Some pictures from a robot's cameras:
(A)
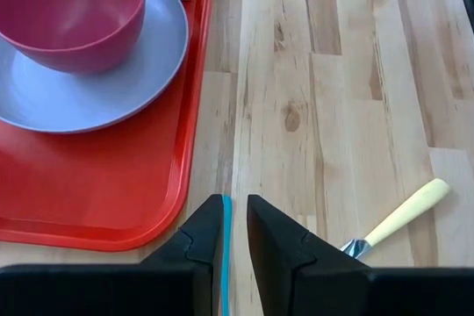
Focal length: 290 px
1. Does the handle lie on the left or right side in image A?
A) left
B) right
B)
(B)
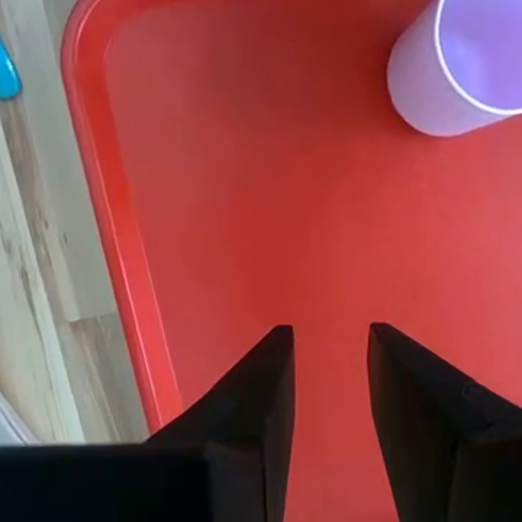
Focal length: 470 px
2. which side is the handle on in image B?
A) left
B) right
A)
